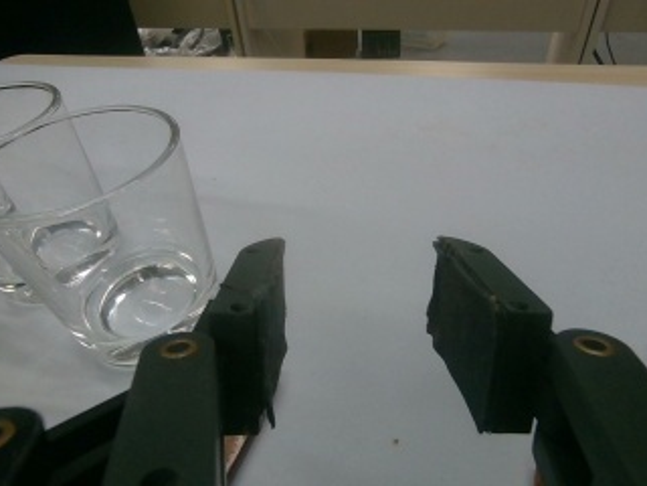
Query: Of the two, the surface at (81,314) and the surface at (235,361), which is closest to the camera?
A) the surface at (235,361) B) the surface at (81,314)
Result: A)
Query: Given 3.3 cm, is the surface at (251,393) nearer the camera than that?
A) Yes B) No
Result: B)
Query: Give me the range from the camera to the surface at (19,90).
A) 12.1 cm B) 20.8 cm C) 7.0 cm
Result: B)
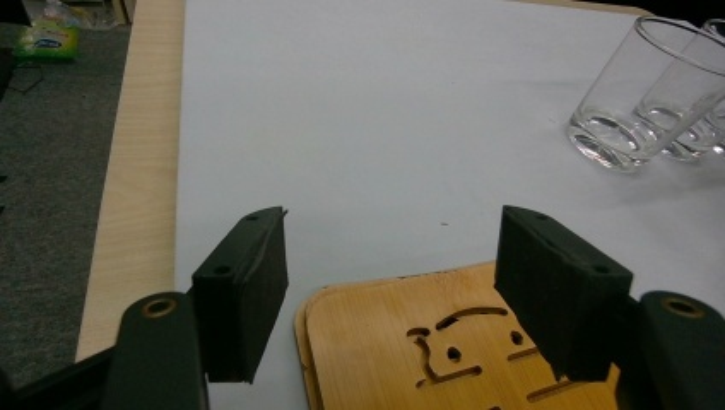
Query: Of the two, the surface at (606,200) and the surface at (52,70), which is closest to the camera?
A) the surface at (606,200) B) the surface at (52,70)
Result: A)
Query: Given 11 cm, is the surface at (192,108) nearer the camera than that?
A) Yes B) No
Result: B)
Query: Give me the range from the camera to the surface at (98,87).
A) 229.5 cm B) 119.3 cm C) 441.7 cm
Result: B)
